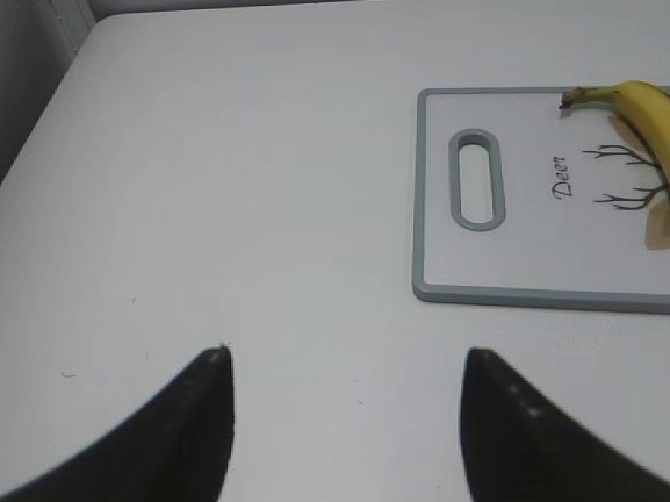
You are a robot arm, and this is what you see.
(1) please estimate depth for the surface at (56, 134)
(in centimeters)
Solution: around 55.9 cm
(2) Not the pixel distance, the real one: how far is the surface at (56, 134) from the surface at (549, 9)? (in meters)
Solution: around 0.519 m
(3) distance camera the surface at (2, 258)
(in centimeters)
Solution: around 46.6 cm
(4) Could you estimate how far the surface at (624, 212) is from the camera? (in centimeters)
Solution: around 42.2 cm
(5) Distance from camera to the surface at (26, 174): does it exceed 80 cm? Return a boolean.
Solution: false
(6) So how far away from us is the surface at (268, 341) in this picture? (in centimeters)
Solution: around 39.2 cm
